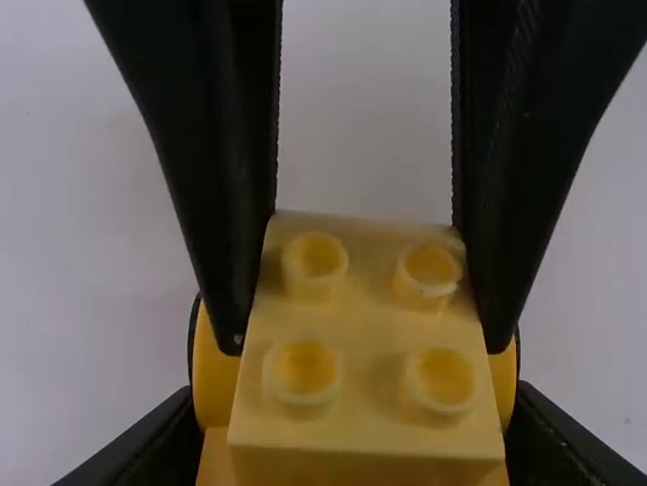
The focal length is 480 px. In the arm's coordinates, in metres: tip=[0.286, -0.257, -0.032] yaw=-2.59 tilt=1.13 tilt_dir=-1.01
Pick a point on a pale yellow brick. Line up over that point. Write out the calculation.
Pale yellow brick: pixel (363, 429)
Going straight down, the gripper lands at: (353, 412)
Offset right in the image ≈ 0.002 m
Offset up in the image ≈ -0.013 m
Image right, in the arm's axes = (cos(yaw), sin(yaw)) = (cos(-2.59), sin(-2.59)) = (-0.852, -0.524)
Image up, in the arm's axes = (-sin(yaw), cos(yaw)) = (0.524, -0.852)
Move = offset right * image right + offset up * image up = 0.002 * (-0.852, -0.524) + (-0.013) * (0.524, -0.852) = (-0.009, 0.010) m
Goal = tip + move = (0.286, -0.257) + (-0.009, 0.010) = (0.277, -0.247) m
Distance to move = sqrt((-0.009)^2 + 0.010^2) = 0.013 m
Lined up to begin with (within 0.02 m)? 0.013 < 0.02, so yes
